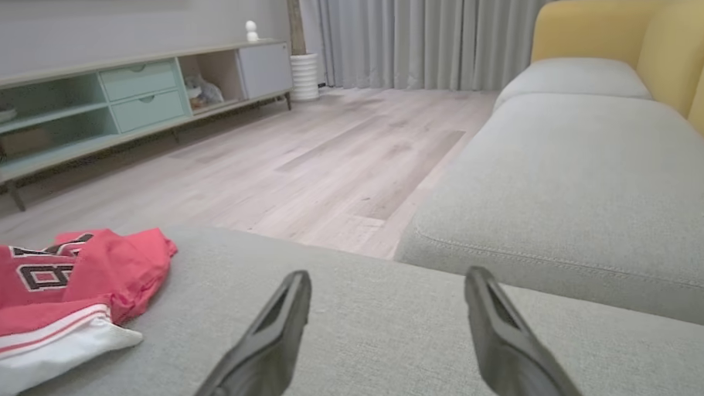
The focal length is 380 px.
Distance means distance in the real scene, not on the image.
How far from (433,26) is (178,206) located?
2874 mm

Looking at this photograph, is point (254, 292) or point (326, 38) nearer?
point (254, 292)

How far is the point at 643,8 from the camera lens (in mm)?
2148

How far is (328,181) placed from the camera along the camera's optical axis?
69.00 inches

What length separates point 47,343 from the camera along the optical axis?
11.81 inches

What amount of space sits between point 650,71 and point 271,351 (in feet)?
7.33

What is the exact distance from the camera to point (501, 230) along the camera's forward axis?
537 millimetres

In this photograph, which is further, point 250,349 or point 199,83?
point 199,83

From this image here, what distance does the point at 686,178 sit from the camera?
616 mm

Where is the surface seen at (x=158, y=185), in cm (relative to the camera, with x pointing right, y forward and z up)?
(-90.8, 188.8, 5.3)

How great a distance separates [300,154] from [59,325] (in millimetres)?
1873

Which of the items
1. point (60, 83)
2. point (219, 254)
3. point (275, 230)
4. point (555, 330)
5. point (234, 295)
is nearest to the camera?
point (555, 330)

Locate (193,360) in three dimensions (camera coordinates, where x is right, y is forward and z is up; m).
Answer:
(-0.131, 0.310, -0.134)

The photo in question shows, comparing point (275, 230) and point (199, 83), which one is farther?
point (199, 83)

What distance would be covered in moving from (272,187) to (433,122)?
1.32 metres

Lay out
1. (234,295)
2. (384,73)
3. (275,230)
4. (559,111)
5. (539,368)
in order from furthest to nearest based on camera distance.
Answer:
1. (384,73)
2. (275,230)
3. (559,111)
4. (234,295)
5. (539,368)

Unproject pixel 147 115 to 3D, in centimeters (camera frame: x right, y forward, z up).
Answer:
(-108.9, 220.3, 43.2)

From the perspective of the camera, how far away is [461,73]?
3611 millimetres

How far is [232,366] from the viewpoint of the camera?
7.7 centimetres

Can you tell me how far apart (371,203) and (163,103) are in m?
1.46

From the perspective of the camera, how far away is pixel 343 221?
4.554 ft

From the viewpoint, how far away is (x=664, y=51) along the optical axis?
5.167 feet

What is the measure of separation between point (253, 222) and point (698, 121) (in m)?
1.46
